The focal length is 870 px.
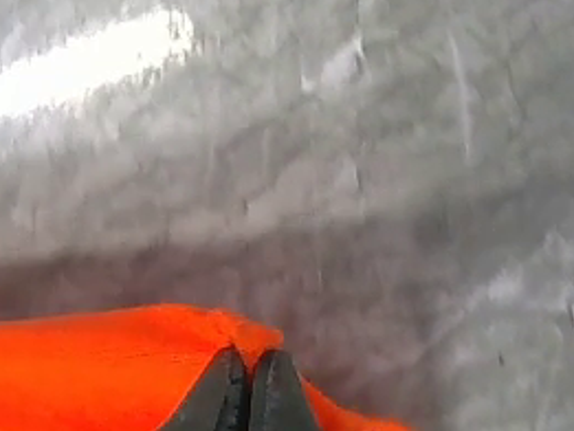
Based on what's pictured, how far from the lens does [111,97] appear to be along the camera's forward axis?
210 millimetres

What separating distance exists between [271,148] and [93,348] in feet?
0.21

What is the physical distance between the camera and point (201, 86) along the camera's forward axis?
207 millimetres

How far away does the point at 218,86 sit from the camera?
20.7 cm

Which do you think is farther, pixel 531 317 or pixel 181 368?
pixel 531 317

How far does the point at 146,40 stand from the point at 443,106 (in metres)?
0.07

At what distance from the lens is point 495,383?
214mm

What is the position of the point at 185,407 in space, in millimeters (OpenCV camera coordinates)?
(-13, 25, 112)

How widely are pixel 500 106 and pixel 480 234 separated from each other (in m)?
0.03

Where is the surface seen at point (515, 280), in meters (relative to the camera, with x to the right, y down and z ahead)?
(0.055, 0.016, 0.208)

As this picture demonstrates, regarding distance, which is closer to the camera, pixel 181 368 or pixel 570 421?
pixel 181 368

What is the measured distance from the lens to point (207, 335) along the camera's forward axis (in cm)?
18.1

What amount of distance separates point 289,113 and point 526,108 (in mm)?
55

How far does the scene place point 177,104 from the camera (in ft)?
0.68

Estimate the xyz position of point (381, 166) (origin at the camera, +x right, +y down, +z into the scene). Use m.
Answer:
(0.022, -0.012, 0.206)

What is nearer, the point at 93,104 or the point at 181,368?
the point at 181,368

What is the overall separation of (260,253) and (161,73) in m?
0.05

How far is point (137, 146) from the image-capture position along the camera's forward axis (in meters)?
0.21

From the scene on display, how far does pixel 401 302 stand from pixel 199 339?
5.6cm

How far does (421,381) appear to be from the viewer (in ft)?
0.71

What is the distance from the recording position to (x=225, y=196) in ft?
0.70
